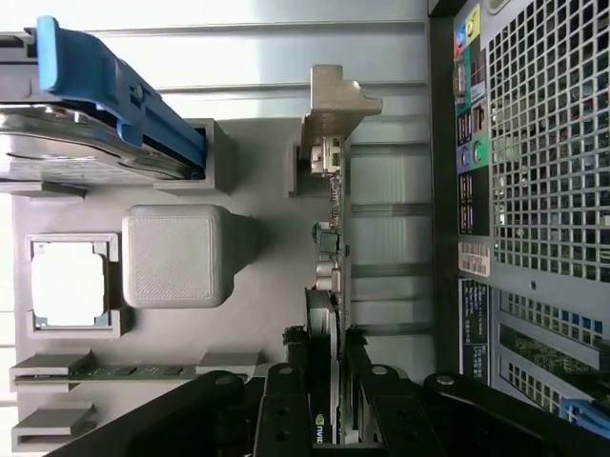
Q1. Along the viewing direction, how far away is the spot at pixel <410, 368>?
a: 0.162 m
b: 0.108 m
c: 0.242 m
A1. c

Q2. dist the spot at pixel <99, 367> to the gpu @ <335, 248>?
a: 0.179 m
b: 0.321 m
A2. a

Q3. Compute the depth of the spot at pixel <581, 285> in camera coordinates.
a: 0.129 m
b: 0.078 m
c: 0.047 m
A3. a

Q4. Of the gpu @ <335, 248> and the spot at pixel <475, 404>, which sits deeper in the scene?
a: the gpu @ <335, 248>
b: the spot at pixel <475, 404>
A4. a

